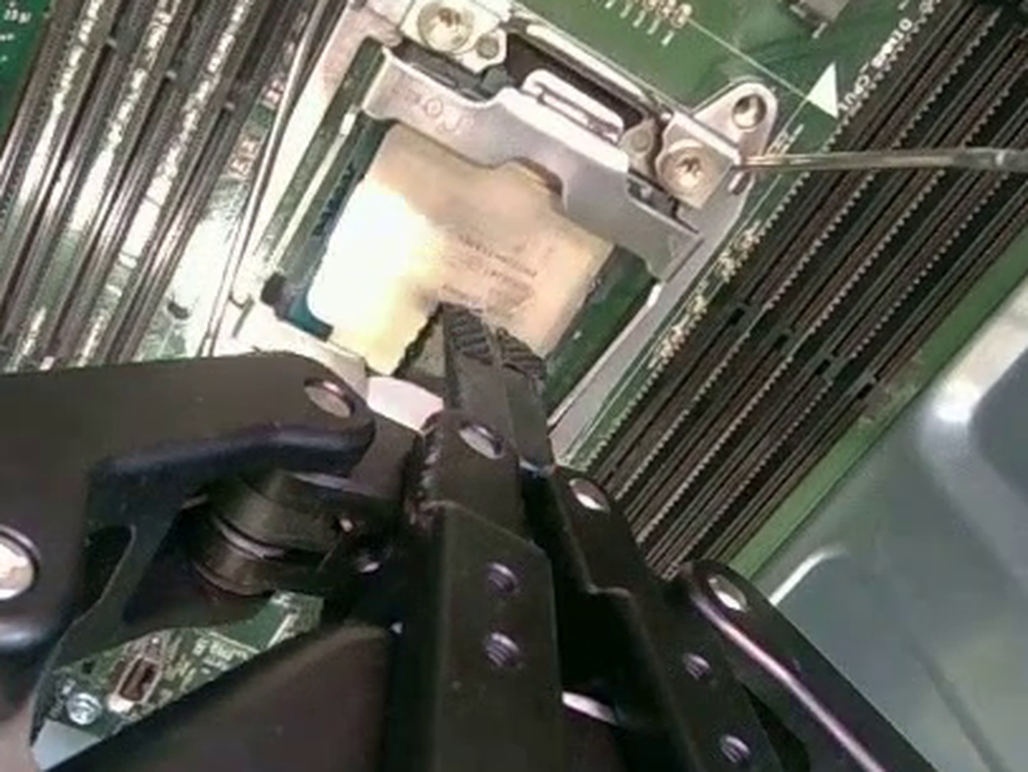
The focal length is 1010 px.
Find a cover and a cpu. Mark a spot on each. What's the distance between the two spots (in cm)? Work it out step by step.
Cover: pixel (545, 97), depth ≈ 16.1 cm
Cpu: pixel (444, 239), depth ≈ 16.9 cm
Gap across the image ≈ 2.7 cm
Depth gap = 16.9 − 16.1 = 0.8 cm
Distance = √(gap across the image² + depth gap²) = √(2.7² + 0.8²) = 2.8 cm
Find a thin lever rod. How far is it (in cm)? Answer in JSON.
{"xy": [963, 158], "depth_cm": 12.1}
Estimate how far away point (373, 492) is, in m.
0.113
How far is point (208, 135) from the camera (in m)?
0.167
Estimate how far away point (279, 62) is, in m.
0.161
